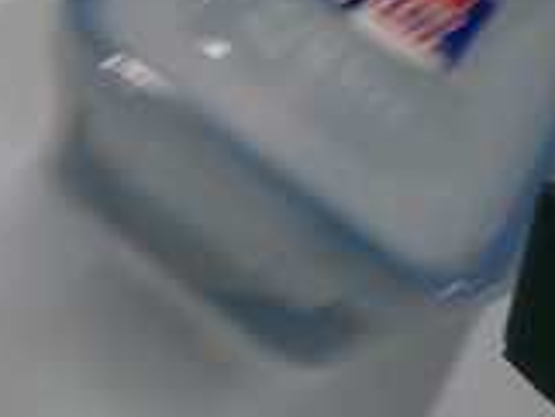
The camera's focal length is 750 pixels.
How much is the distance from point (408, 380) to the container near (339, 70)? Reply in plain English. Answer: distance from point (408, 380) to the container near (339, 70) is roughly 73 millimeters
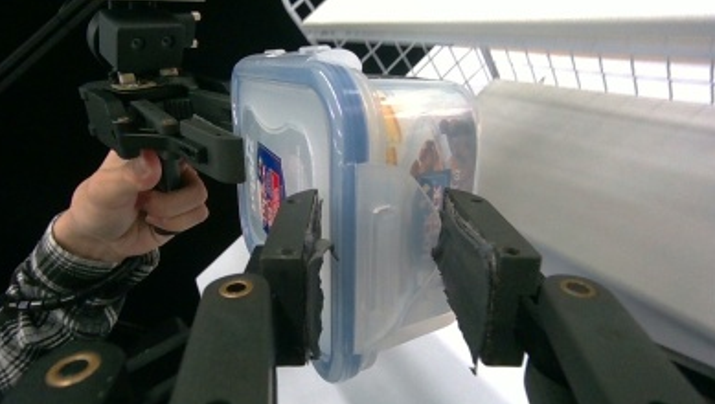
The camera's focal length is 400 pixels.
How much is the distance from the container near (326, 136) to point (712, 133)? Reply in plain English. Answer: distance from the container near (326, 136) to point (712, 133) is roughly 312 millimeters
